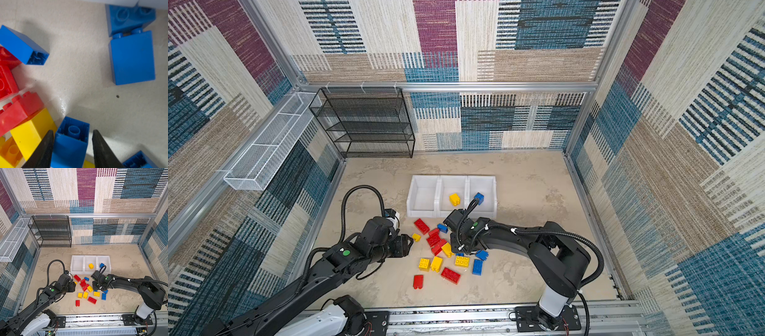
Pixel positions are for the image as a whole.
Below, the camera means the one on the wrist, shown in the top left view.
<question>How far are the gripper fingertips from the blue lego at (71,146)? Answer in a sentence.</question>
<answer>Right now, the blue lego at (71,146) is 9 millimeters from the gripper tips.</answer>
